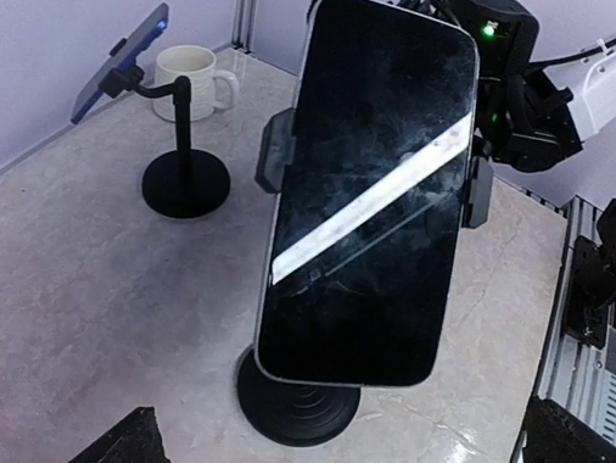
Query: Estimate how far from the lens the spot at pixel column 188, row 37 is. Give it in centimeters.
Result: Around 72.0 centimeters
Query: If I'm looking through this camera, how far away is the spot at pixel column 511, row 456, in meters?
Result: Around 0.355 meters
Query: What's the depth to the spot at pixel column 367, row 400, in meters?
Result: Around 0.383 meters
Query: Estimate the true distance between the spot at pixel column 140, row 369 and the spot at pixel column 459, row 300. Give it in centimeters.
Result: Around 35.3 centimeters
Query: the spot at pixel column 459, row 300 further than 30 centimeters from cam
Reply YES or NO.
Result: YES
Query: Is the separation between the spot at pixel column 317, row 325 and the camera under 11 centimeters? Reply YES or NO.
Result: NO
